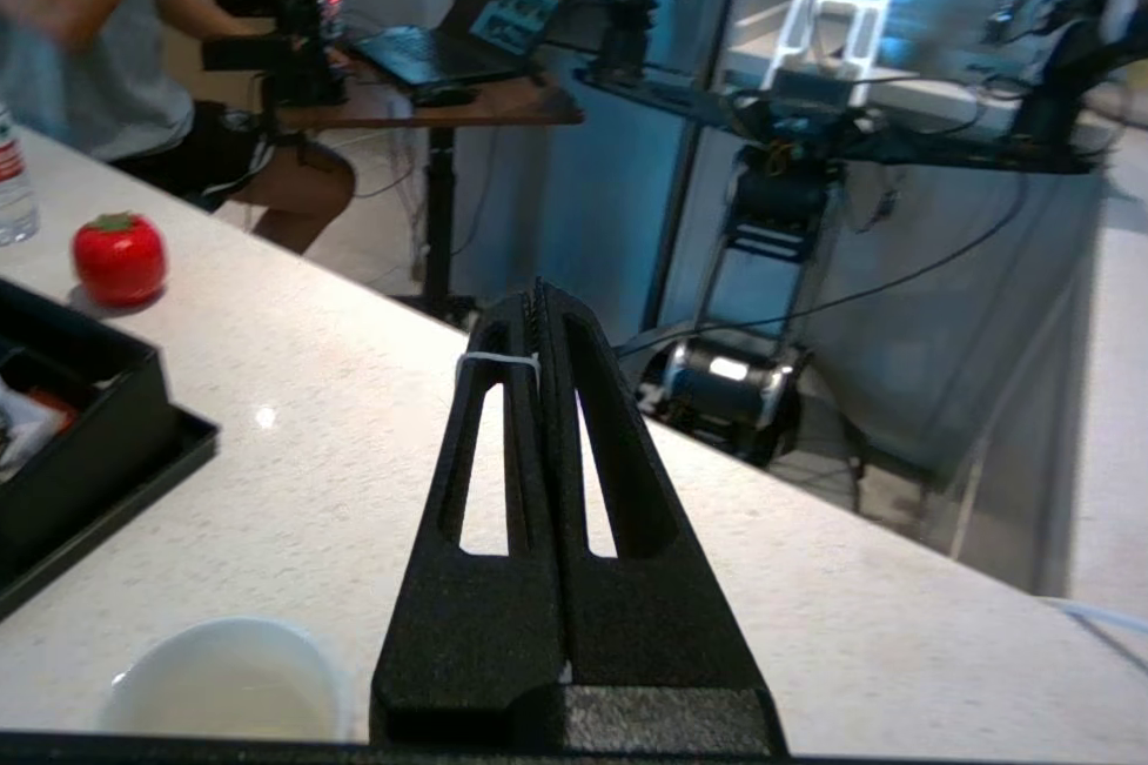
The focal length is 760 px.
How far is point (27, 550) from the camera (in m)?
0.416
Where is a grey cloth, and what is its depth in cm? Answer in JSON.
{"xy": [100, 99], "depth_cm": 124.5}
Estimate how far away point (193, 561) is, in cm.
44.5
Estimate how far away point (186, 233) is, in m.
0.770
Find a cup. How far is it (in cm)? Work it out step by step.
Position in the image: (236, 680)
Endpoints: (120, 674), (339, 682)
Apparent size = √((339 − 120)² + (682 − 674)²) = 219 px
True size ≈ 8.2 cm
Distance = focal length × true size ÷ apparent size = 760 × 8.2 ÷ 219 = 28.5 cm
